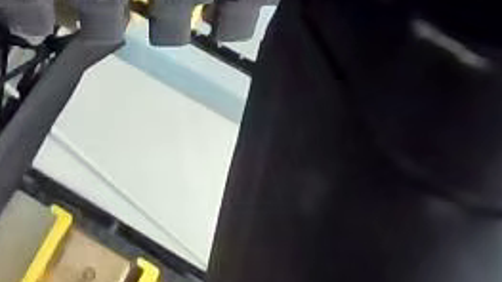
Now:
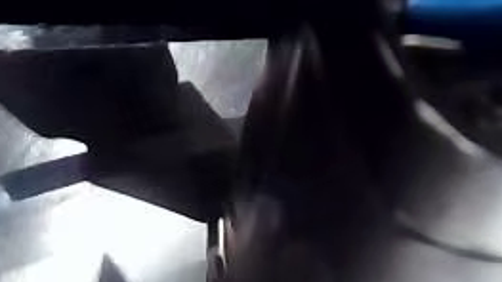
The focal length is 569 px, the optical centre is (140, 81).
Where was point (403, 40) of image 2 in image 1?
moved
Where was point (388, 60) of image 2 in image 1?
on the gripper
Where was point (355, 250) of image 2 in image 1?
on the gripper
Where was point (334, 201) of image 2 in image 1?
on the gripper
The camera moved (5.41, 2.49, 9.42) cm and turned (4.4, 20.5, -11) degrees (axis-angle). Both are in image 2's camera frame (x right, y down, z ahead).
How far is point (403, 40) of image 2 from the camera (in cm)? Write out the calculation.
Match in image 1: it moved, so can't triangulate
Depth by eye ≈ 5.6 cm
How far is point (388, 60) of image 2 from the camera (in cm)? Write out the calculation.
Match in image 1: it moves with the camera, so can't triangulate
Depth by eye ≈ 5.5 cm
